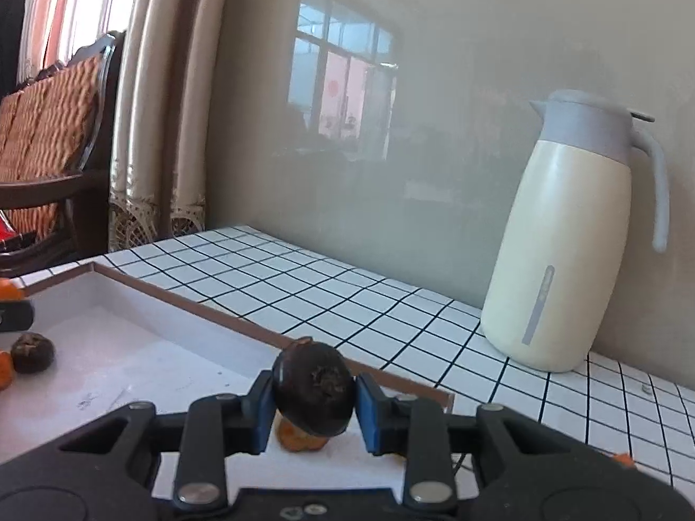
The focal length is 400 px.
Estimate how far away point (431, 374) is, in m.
0.334
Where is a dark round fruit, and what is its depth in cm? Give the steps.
Position in the image: (312, 380)
Edges: (299, 428), (328, 345)
Size in pixels = √((328 − 299)² + (428 − 345)²) = 88 px
True size ≈ 3.1 cm
Distance from the camera = focal length × true size ÷ size in pixels = 400 × 3.1 ÷ 88 = 14.1 cm
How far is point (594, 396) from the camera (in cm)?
31.5
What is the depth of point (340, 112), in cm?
54.9
